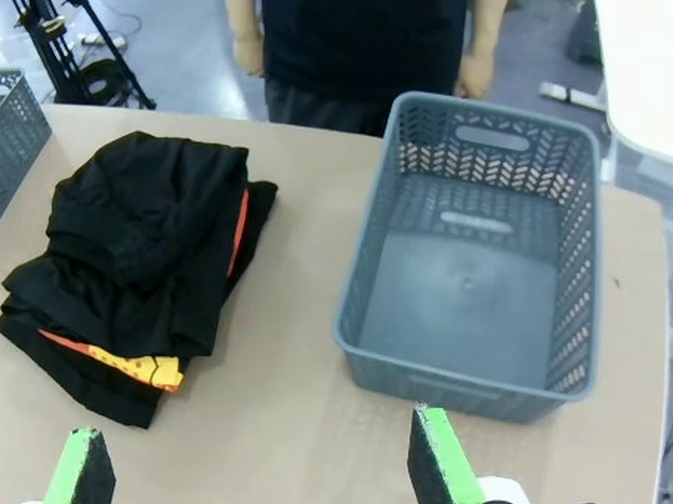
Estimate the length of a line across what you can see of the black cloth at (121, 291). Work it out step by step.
Physical span ≈ 30.6 cm
Opposite edges: (67, 391), (203, 143)
Span in the image = √((203 - 67)² + (391 - 143)²) = 283 px
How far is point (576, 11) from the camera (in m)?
2.077
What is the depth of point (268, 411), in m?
0.540
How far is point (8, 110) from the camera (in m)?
0.672
